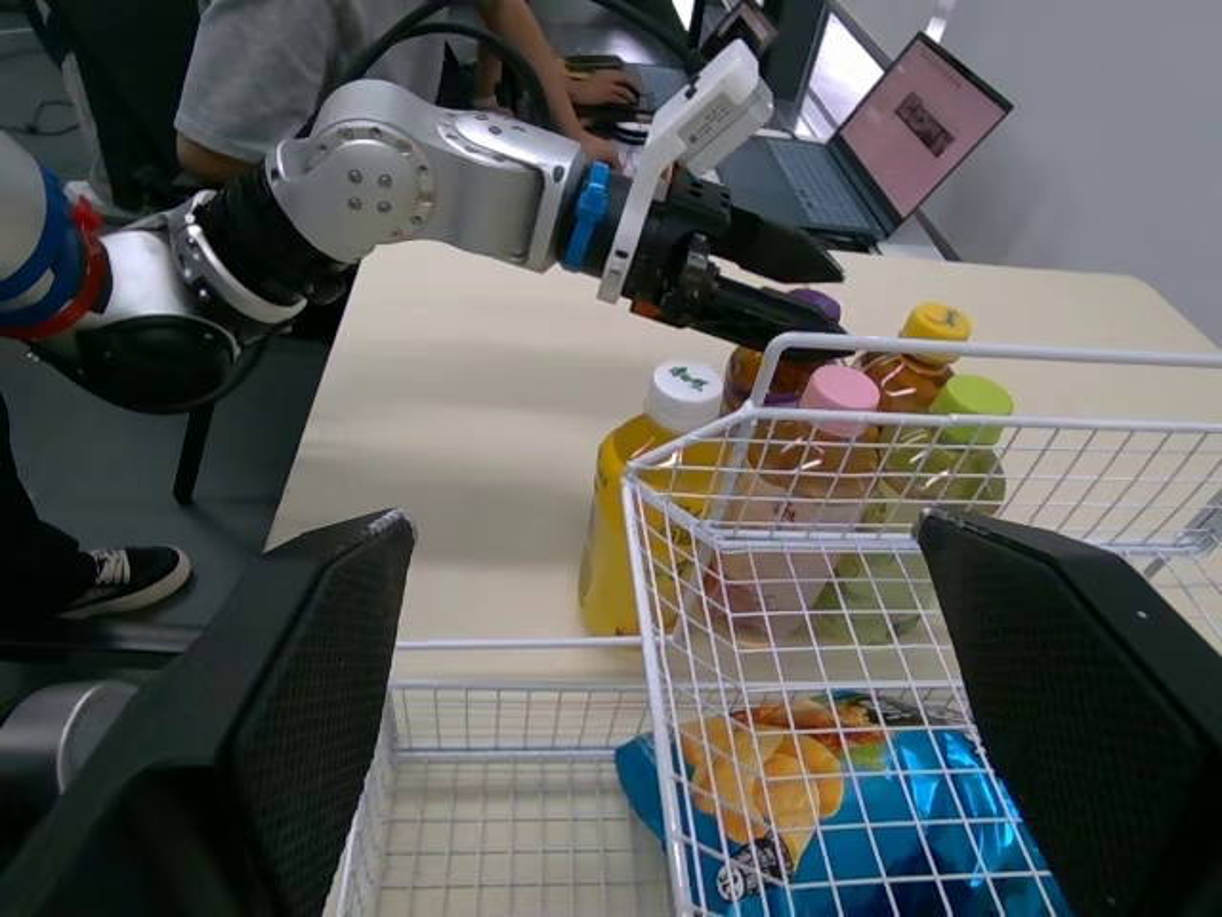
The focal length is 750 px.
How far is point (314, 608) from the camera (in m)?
0.07
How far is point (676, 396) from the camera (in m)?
0.30
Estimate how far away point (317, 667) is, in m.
0.07
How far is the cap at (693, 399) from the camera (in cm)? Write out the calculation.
Actual size ≈ 2.9 cm
Edges: (649, 390), (718, 404)
Apparent size = sqrt((718 - 649)^2 + (404 - 390)^2) = 70 px
Depth = focal length * actual size / apparent size = 750 * 2.9 / 70 = 31.1 cm
